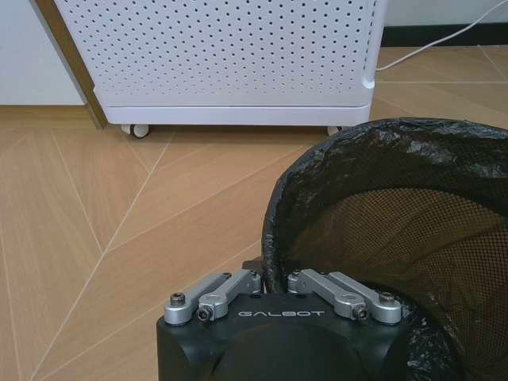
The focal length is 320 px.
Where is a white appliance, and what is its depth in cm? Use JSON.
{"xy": [223, 55], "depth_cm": 56.5}
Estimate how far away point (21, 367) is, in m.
0.415
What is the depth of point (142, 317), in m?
0.452
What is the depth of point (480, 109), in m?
0.709
